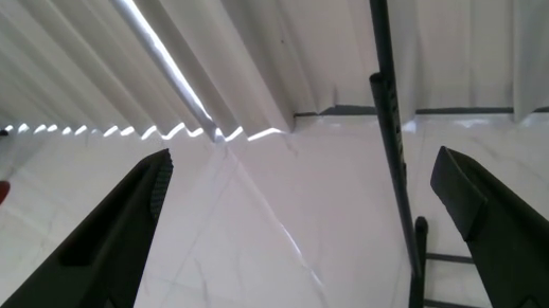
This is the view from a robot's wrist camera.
> Give the depth of point (501, 87) relative to the camera. (Unit: cm) Round it.
122 cm
> From where this photo was taken, how far away is point (321, 263)? (Unit: cm) Round it.
114 cm
> Quick check: how far is point (172, 29) from point (321, 263)? (Unit: cm) Round it.
106 cm
> Camera-wise, point (527, 93) or point (263, 49), which is closer?
point (527, 93)
> How far off is point (402, 37) from point (501, 87)? (Unit: cm) Round it.
40 cm
> quick q: point (172, 29) under 260 cm from the cam?
yes
> Compute the norm of the vector from point (527, 93) to point (263, 49). (Unit: cm) Round it.
97 cm
> Report the depth value at point (402, 37). (Unit: cm) Round it.
122 cm
